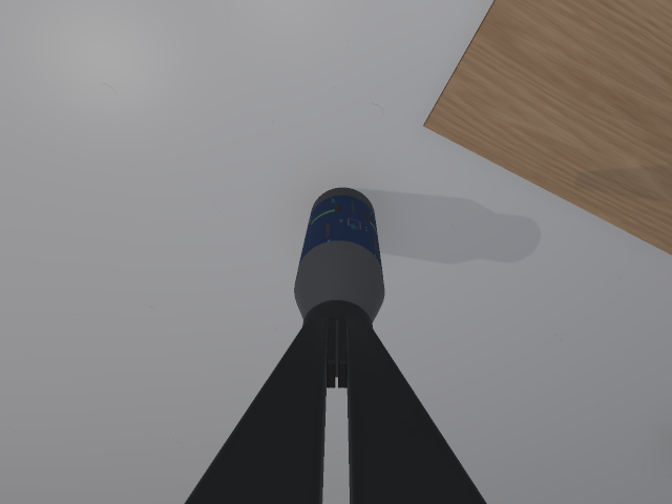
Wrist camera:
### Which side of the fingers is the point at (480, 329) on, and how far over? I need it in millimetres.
112 mm to the right.

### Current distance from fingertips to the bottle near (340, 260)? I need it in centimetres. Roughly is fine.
7 cm.

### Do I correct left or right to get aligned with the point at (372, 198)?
Right.

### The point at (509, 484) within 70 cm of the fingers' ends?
Yes.

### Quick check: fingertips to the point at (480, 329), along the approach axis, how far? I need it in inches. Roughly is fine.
7 in.

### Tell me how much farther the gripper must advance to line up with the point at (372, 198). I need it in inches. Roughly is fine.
6 in.

